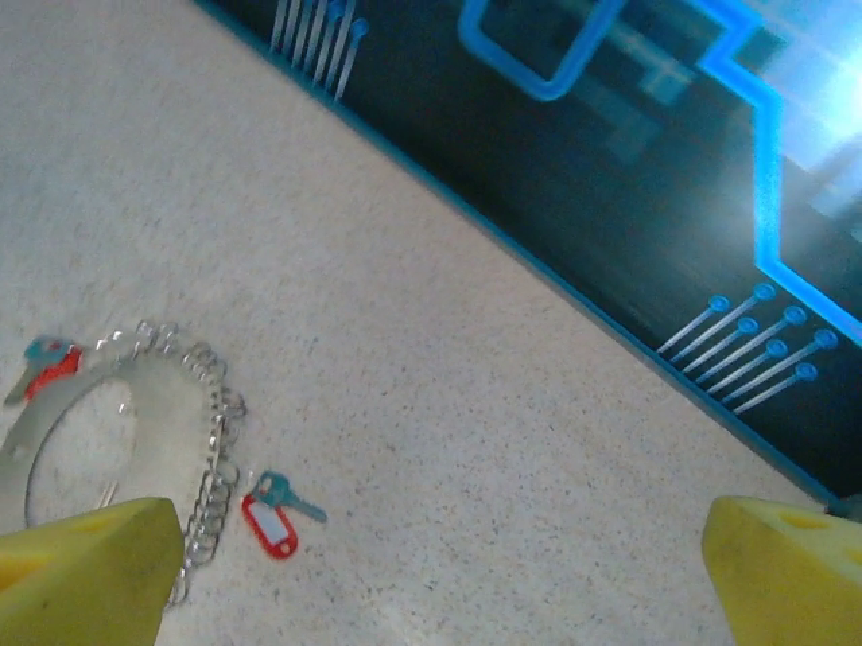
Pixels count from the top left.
Input: Distance between end-effector fingertips and the keys seen at (272, 516), in inches? Return JSON.
Output: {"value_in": 11.4}
